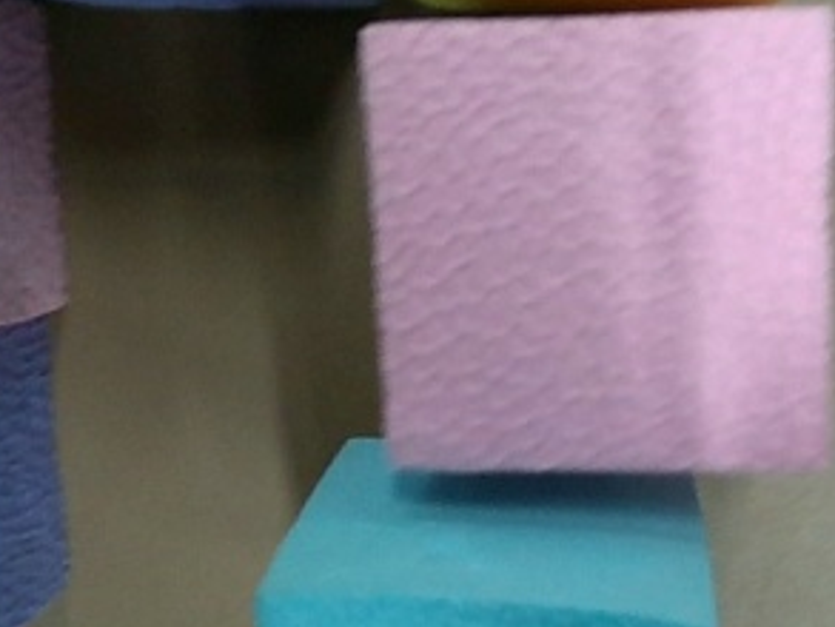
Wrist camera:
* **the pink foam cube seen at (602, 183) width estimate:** 2.3 inches.
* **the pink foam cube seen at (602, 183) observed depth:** 5.5 inches.
